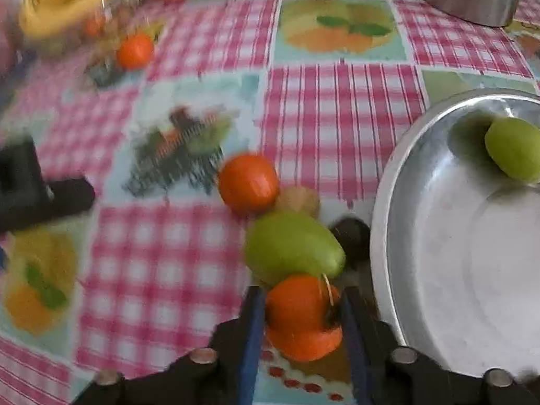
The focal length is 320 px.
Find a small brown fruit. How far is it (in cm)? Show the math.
Pixel: (300, 200)
Endpoints: (278, 196), (320, 203)
Apparent size = sqrt((320 - 278)**2 + (203 - 196)**2) = 43 px
True size ~ 2.3 cm
Depth = focal length * true size / apparent size = 320 * 2.3 / 43 = 17.1 cm
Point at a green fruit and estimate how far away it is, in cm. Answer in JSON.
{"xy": [519, 149], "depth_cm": 16.3}
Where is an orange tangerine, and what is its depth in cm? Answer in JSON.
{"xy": [303, 316], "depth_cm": 11.0}
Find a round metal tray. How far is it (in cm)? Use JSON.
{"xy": [411, 152], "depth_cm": 16.6}
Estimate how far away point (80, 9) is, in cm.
26.4
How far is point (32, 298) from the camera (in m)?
0.185
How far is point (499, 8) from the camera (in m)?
0.232
